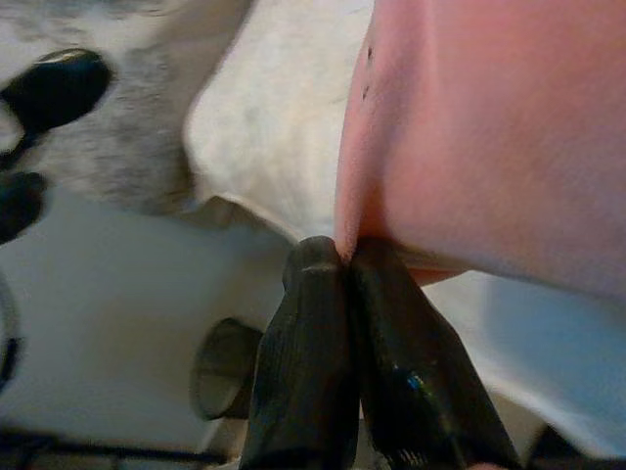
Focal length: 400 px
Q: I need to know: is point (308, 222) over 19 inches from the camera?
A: No
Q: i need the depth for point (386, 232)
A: Around 8.2 centimetres.
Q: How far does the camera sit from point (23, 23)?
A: I'd say 56.5 centimetres.
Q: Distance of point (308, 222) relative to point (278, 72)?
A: Roughly 17.1 centimetres.
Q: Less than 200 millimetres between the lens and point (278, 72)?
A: No
